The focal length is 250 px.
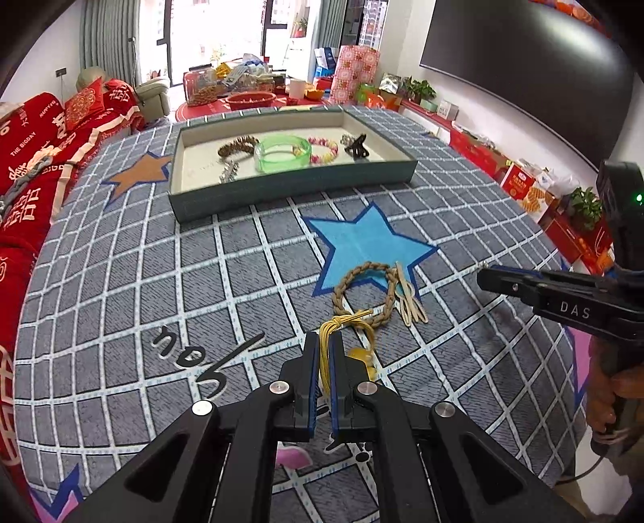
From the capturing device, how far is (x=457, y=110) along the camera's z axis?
161.6 cm

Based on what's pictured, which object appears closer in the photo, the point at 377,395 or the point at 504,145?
the point at 377,395

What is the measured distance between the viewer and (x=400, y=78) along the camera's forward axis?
1.944 m

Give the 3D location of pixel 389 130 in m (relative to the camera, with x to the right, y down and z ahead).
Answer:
(0.133, -0.298, 0.438)

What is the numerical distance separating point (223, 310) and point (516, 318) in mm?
262

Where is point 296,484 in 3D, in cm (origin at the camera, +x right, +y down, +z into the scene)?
(-1.6, 11.7, 10.2)

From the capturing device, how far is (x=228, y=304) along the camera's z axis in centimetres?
16.8

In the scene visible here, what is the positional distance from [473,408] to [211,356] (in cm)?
18.6

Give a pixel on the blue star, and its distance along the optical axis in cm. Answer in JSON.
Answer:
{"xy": [370, 241], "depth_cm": 22.5}

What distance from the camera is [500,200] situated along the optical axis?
33.5 centimetres

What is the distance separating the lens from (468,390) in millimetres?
146

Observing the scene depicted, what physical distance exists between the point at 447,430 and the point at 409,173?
305 millimetres

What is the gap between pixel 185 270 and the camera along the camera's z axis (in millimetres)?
180

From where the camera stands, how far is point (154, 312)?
0.506 feet

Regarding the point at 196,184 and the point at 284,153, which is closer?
the point at 196,184

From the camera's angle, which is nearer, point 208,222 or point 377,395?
point 377,395

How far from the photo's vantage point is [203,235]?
20.4 centimetres

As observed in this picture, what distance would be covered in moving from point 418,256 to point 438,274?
0.025m
